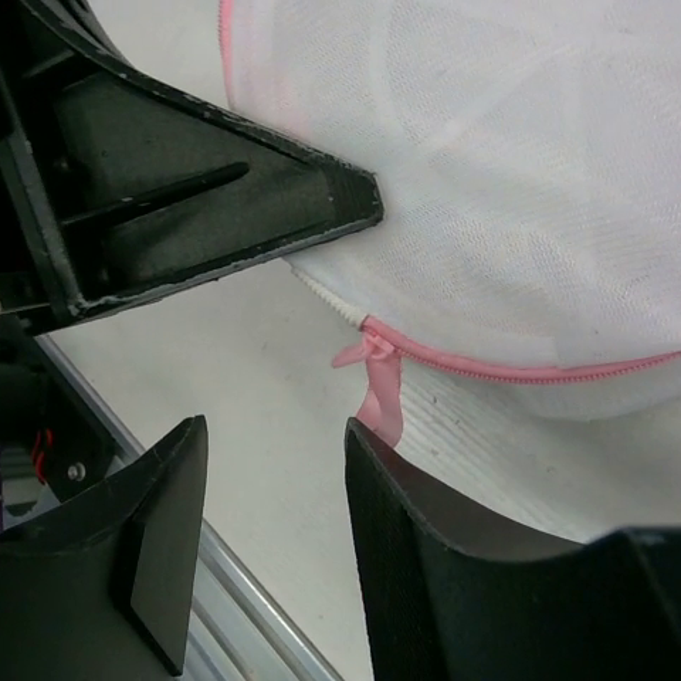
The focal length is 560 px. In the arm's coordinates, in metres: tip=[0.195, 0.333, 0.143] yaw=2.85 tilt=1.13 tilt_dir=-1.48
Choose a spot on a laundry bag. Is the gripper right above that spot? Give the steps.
Laundry bag: pixel (538, 135)
Going straight down, the gripper lands at: (455, 416)
Gap right in the image ≈ 0.069 m
Gap up in the image ≈ 0.060 m
Image right, in the arm's axes = (cos(yaw), sin(yaw)) = (cos(2.85), sin(2.85)) = (-0.958, 0.287)
Image up, in the arm's axes = (-sin(yaw), cos(yaw)) = (-0.287, -0.958)
Move = gap right × image right + gap up × image up = 0.069 × (-0.958, 0.287) + 0.060 × (-0.287, -0.958) = (-0.083, -0.038) m
Target = tip + move = (0.195, 0.333) + (-0.083, -0.038) = (0.112, 0.295) m
Length of the move = √((-0.083)² + (-0.038)²) = 0.091 m
Lined up (within 0.02 m)? 0.091 ≥ 0.02, so no
